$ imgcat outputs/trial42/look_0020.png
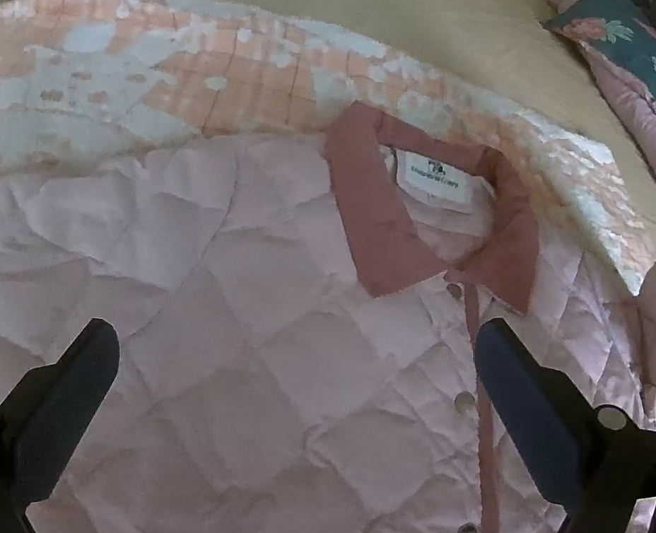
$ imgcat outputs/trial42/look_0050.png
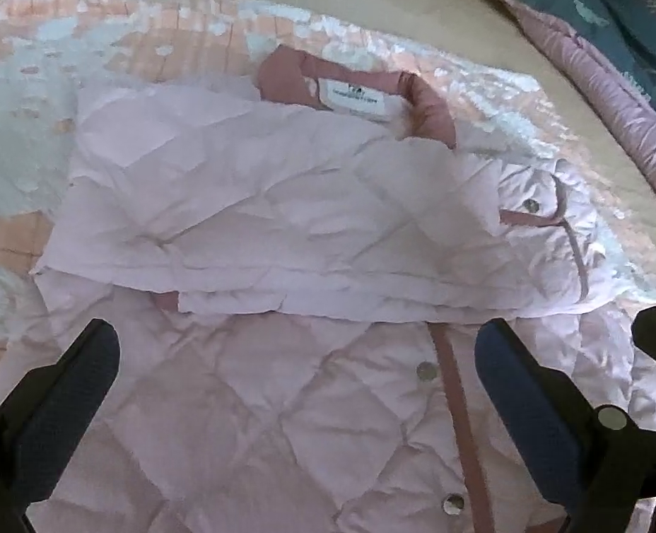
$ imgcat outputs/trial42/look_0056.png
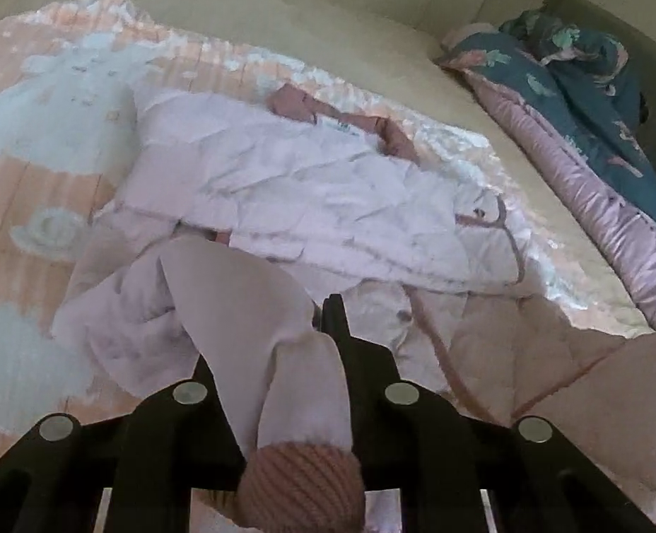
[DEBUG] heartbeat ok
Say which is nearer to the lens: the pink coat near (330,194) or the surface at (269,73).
pink coat near (330,194)
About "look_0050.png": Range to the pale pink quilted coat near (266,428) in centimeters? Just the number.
24.5
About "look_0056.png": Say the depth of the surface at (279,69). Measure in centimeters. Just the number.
70.0
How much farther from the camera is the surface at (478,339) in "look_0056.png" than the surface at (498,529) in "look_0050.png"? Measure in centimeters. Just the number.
18.9
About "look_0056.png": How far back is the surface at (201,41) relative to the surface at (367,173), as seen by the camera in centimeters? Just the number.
18.3
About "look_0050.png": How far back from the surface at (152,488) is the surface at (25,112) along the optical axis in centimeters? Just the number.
14.2
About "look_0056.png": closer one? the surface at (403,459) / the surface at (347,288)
surface at (403,459)
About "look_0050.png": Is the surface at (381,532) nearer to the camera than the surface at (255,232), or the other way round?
surface at (381,532)
